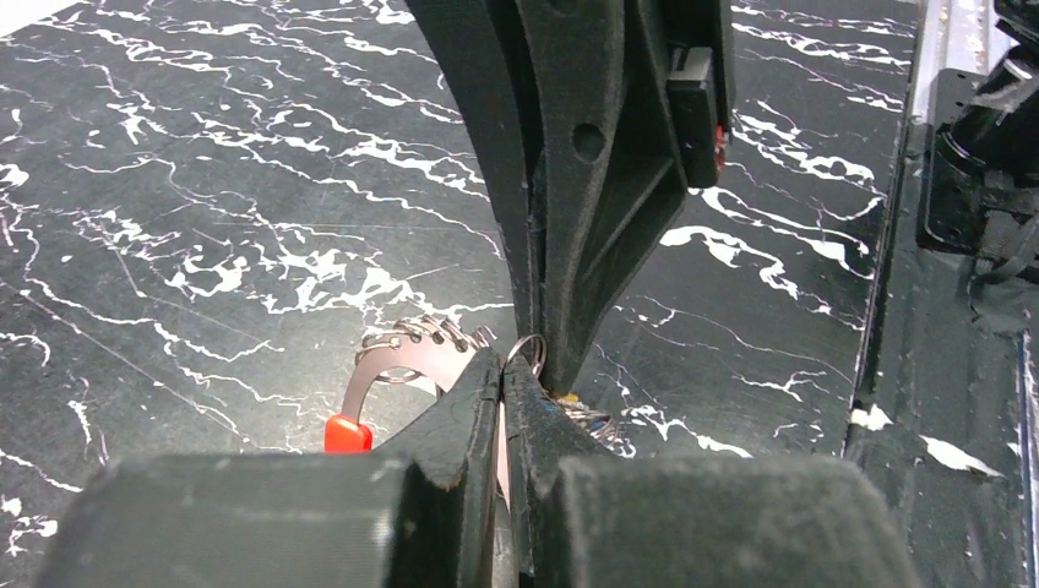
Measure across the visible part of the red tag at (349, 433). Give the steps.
Actual span: about 1.6 cm
Edge pixels: (325, 433), (371, 433)
Span in the image = 371 - 325 = 46 px
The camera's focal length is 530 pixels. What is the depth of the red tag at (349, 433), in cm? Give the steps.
Depth = focal length * actual span / span in the image = 530 * 1.6 / 46 = 18.4 cm
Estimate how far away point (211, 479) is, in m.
0.03
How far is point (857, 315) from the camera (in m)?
0.28
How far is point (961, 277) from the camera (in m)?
0.29
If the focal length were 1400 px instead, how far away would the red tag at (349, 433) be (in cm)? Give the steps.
Depth = focal length * actual span / span in the image = 1400 * 1.6 / 46 = 48.7 cm
